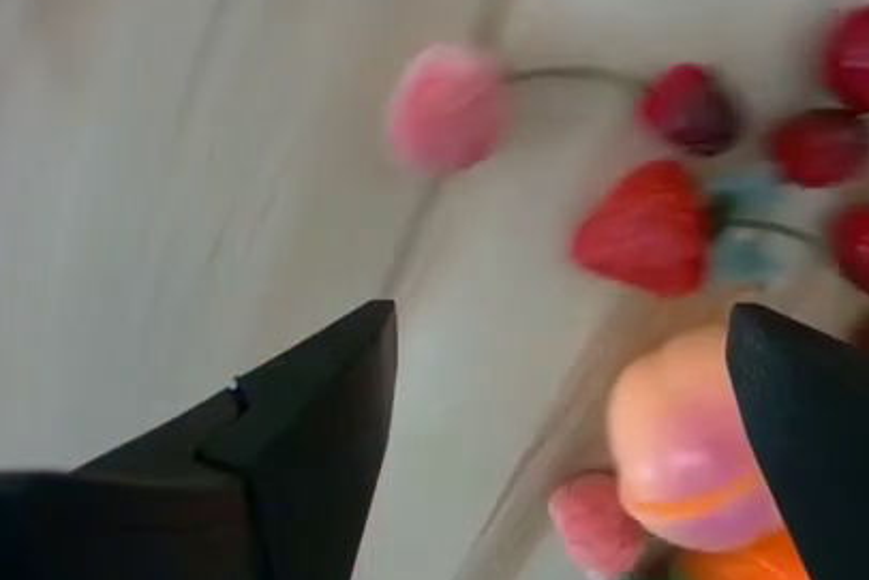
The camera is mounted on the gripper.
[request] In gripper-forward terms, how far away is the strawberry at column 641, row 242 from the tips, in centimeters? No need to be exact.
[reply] Approximately 6 cm.
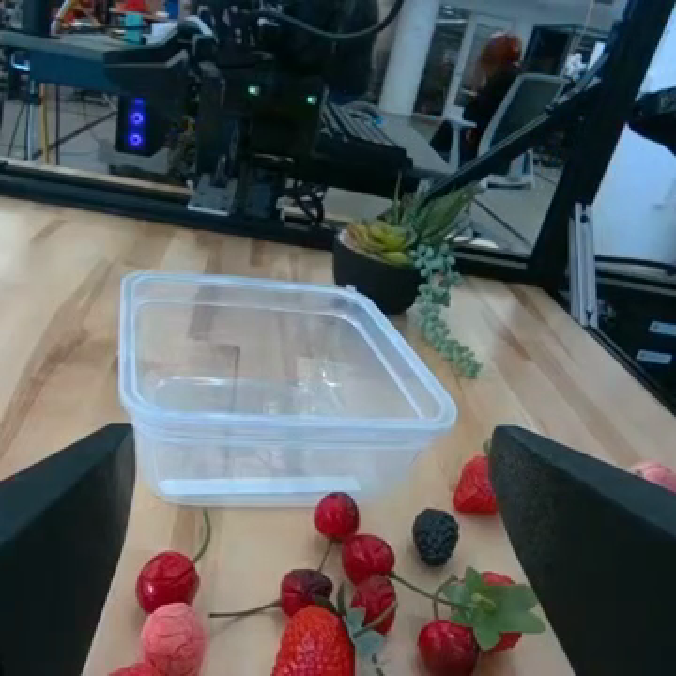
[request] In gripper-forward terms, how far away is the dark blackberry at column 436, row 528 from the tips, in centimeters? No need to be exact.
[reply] Approximately 16 cm.
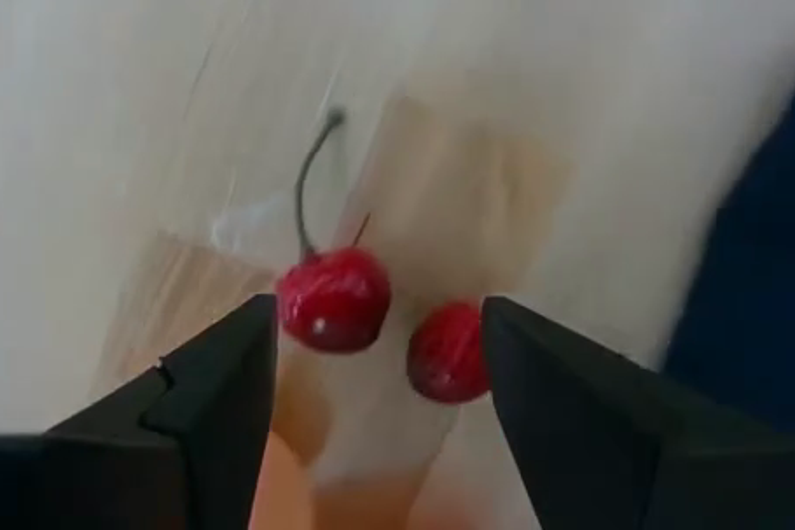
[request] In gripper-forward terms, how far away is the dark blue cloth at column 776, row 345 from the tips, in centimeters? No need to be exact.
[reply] Approximately 2 cm.
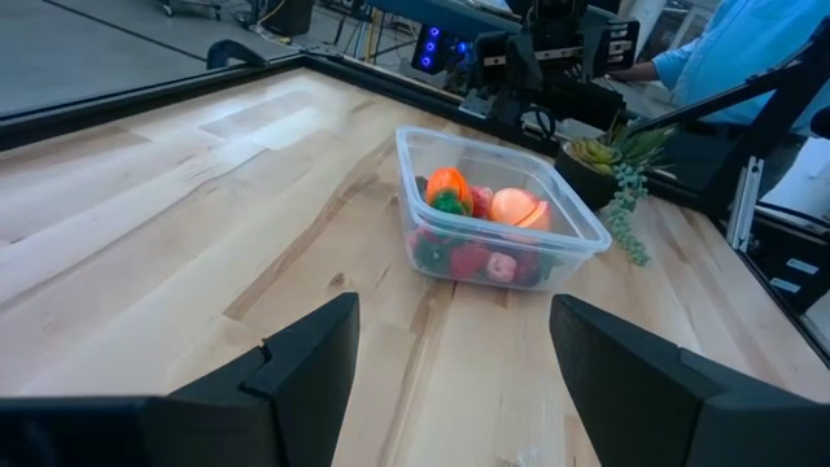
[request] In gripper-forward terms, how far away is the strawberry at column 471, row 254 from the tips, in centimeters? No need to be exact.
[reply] Approximately 20 cm.
